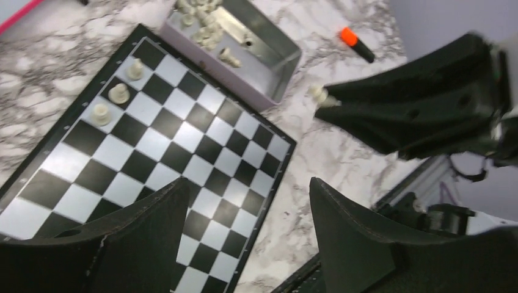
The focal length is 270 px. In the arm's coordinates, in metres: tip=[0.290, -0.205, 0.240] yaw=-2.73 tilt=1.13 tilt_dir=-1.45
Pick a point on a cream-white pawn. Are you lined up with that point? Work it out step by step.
Cream-white pawn: pixel (117, 93)
Spot straight below the gripper: (166, 190)
Gap right in the image ≈ -0.063 m
Gap up in the image ≈ 0.106 m
Image right, in the arm's axes = (cos(yaw), sin(yaw)) = (cos(-2.73), sin(-2.73)) = (-0.916, -0.400)
Image up, in the arm's axes = (-sin(yaw), cos(yaw)) = (0.400, -0.916)
Move = gap right · image right + gap up · image up = -0.063 · (-0.916, -0.400) + 0.106 · (0.400, -0.916) = (0.100, -0.072) m
Goal = tip + move = (0.290, -0.205) + (0.100, -0.072) = (0.390, -0.277) m
Length of the move = √(0.100² + (-0.072)²) = 0.123 m
Lined up (within 0.02 m)? 0.123 ≥ 0.02, so no
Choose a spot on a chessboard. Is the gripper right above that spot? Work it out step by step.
Chessboard: pixel (162, 130)
Spot straight below the gripper: (166, 190)
Gap right in the image ≈ -0.009 m
Gap up in the image ≈ 0.074 m
Image right, in the arm's axes = (cos(yaw), sin(yaw)) = (cos(-2.73), sin(-2.73)) = (-0.916, -0.400)
Image up, in the arm's axes = (-sin(yaw), cos(yaw)) = (0.400, -0.916)
Move = gap right · image right + gap up · image up = -0.009 · (-0.916, -0.400) + 0.074 · (0.400, -0.916) = (0.038, -0.064) m
Goal = tip + move = (0.290, -0.205) + (0.038, -0.064) = (0.328, -0.269) m
Length of the move = √(0.038² + (-0.064)²) = 0.074 m
Lined up (within 0.02 m)? 0.074 ≥ 0.02, so no
